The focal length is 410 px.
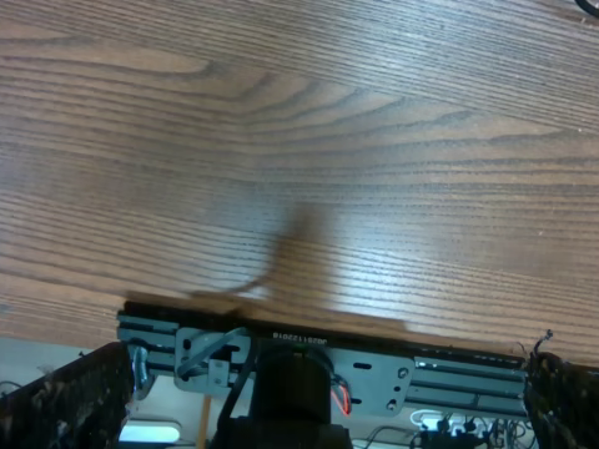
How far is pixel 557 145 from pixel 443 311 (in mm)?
162

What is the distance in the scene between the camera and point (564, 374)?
0.251 ft

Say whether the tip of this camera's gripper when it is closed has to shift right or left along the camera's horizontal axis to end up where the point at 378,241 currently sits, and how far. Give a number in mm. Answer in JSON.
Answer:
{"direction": "right", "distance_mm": 56}

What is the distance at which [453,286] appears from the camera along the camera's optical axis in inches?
13.18

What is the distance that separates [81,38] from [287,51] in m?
0.136

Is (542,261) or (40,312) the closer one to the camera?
(542,261)

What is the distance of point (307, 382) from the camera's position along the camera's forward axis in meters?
0.302

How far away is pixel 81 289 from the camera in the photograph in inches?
14.18

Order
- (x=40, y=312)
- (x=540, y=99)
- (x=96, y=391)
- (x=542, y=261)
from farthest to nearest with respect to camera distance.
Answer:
(x=40, y=312) → (x=542, y=261) → (x=540, y=99) → (x=96, y=391)

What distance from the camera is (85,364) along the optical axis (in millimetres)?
83

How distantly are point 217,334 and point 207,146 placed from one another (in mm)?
151

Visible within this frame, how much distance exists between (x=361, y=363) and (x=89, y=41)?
1.024ft

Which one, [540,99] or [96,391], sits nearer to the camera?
[96,391]

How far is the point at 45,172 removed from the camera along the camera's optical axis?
0.319 m

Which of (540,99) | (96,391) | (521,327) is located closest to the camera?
(96,391)

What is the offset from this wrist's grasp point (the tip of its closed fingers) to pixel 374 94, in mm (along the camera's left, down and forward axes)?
(-45, -124, 183)

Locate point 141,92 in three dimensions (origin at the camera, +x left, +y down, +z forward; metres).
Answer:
(0.108, -0.091, 0.290)

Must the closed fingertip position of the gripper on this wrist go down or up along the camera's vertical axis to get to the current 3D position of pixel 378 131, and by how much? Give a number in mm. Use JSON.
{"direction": "up", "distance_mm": 101}

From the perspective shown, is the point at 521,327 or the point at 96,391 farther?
the point at 521,327

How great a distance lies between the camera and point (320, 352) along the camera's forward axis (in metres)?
0.335

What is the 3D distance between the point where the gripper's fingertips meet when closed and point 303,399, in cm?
21.3

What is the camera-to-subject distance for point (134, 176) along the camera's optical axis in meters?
0.315

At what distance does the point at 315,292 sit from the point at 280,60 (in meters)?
0.184

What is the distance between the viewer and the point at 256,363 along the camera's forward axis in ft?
1.090

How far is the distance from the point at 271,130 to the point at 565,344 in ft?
1.068

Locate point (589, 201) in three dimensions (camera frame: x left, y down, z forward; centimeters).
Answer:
(-22.7, -1.8, 29.6)

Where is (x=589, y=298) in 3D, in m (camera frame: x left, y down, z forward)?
(-0.254, 0.065, 0.331)
